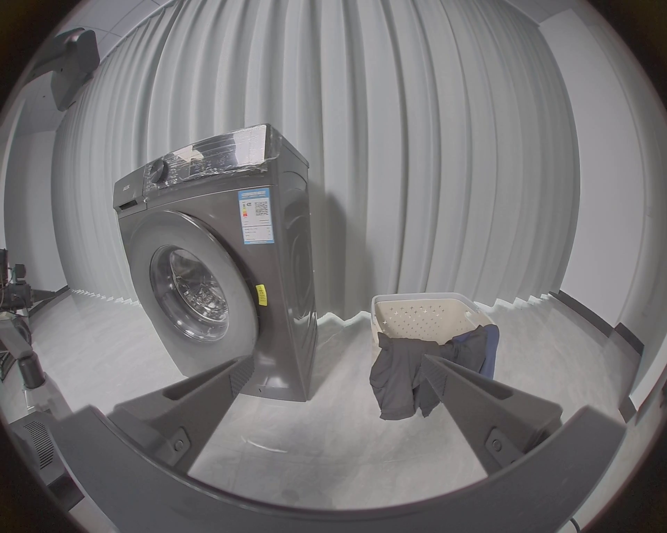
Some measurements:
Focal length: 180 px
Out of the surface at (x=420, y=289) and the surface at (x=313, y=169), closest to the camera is the surface at (x=313, y=169).
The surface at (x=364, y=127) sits 74 cm from the camera.
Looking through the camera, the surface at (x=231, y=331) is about 41 cm away.
